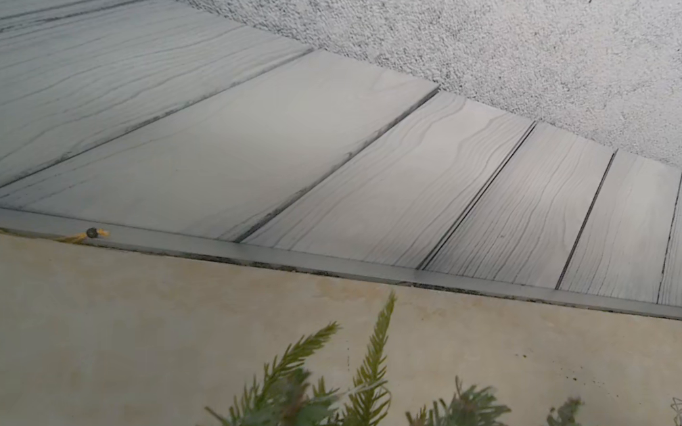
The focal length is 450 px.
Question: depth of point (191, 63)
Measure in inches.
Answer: 16.8 in

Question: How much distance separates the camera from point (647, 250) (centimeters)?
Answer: 59.7 cm

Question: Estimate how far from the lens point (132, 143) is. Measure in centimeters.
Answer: 48.1 cm

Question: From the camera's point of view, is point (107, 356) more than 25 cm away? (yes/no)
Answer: yes

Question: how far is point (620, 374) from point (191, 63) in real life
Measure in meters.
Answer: 0.634 m

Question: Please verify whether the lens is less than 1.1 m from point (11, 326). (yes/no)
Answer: yes

